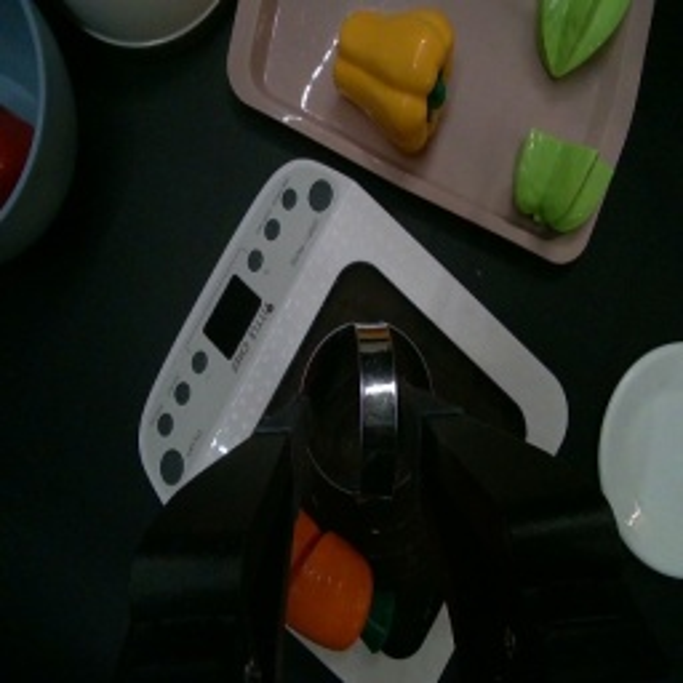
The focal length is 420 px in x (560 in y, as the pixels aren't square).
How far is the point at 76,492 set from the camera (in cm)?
27.6

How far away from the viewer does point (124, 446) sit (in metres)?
0.276

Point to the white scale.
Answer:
[401, 321]

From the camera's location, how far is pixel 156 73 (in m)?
0.278

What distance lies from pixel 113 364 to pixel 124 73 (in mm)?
146

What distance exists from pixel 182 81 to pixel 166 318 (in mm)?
120

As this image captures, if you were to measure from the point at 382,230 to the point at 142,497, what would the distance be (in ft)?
0.672

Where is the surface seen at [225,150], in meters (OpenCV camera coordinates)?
(-0.078, -0.097, 0.278)

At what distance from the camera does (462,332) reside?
0.873 ft

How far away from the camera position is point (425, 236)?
27.7cm

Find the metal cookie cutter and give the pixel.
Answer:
[364, 401]

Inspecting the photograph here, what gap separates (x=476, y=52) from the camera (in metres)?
0.280

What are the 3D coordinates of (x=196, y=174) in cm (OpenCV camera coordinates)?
(-9.8, -8.5, 27.8)

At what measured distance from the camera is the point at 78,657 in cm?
27.5

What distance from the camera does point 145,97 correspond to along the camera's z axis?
277mm

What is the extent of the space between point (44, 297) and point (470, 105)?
0.302m
